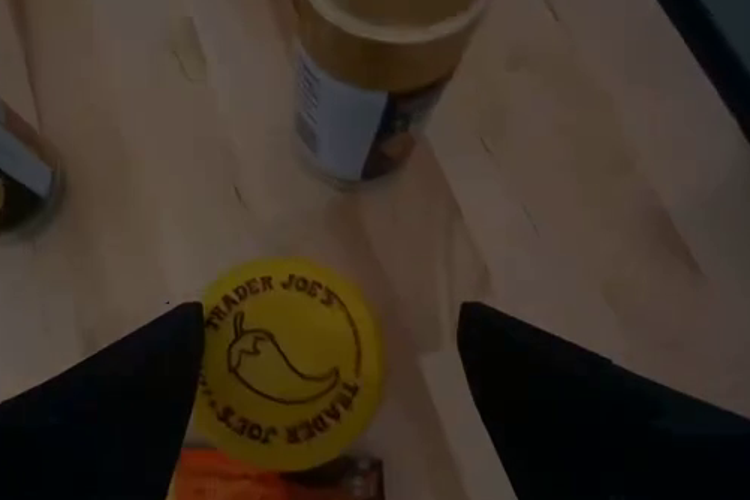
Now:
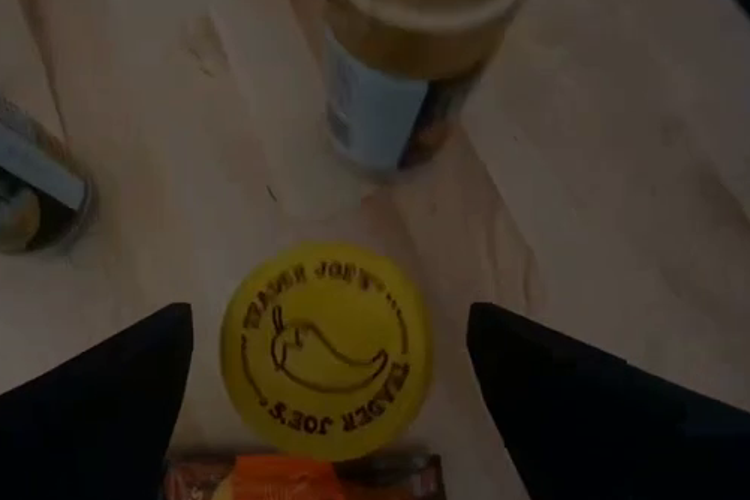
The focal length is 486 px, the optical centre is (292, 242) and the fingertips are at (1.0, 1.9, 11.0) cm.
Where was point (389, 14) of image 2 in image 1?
[354, 24]
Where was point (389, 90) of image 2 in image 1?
[351, 100]
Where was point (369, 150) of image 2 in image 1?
[334, 157]
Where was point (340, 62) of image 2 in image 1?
[307, 71]
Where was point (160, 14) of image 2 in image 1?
[145, 14]
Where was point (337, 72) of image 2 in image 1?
[304, 81]
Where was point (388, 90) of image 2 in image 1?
[350, 100]
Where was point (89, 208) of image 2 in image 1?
[55, 196]
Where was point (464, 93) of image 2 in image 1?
[426, 106]
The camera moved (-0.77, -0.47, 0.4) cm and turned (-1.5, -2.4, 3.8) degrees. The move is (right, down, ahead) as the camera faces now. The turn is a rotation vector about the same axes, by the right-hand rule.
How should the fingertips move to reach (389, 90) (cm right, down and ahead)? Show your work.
Match in image 1: (351, 100)
Lens distortion: small
Corrected for the turn = (351, 100) rotated by (1.5, 2.4, -3.8) degrees = (362, 81)
Shift in x = 362 - 389 = -27 px
Pixels from centre = 362 - 292 = 70 px
Depth = (focal length × move right - pixels from centre × move ahead) / shift = (486 × (-0.77) - 70 × 0.4) / (-27) = (-374.22 - 28) / (-27) = -402.22 / (-27) = 14.9 cm
Right of the camera = (x - centre x) × depth / focal length = (389 - 292) × 14.9 / 486 = 3.0 cm
Down from the camera = (y - centre y) × depth / focal length = (90 - 242) × 14.9 / 486 = -4.7 cm
From the fingertips = (right, down, depth) - fingertips = (3.0, -4.7, 14.9) - (1.0, 1.9, 11.0) = (2.0, -6.6, 3.9) cm
Would the fingertips close on that exact spot? no
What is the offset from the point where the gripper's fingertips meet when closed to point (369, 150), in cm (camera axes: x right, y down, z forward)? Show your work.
Match in image 1: (334, 157)
Lens distortion: small
Corrected for the turn = (334, 157) rotated by (1.5, 2.4, -3.8) degrees = (349, 140)
Shift in x = 349 - 369 = -20 px
Pixels from centre = 349 - 292 = 57 px
Depth = (focal length × move right - pixels from centre × move ahead) / shift = (486 × (-0.77) - 57 × 0.4) / (-20) = (-374.22 - 22.8) / (-20) = -397.02 / (-20) = 19.9 cm
Right of the camera = (x - centre x) × depth / focal length = (369 - 292) × 19.9 / 486 = 3.2 cm
Down from the camera = (y - centre y) × depth / focal length = (150 - 242) × 19.9 / 486 = -3.8 cm
From the fingertips = (right, down, depth) - fingertips = (3.2, -3.8, 19.9) - (1.0, 1.9, 11.0) = (2.2, -5.7, 8.9) cm
Would the fingertips close on that exact spot? no
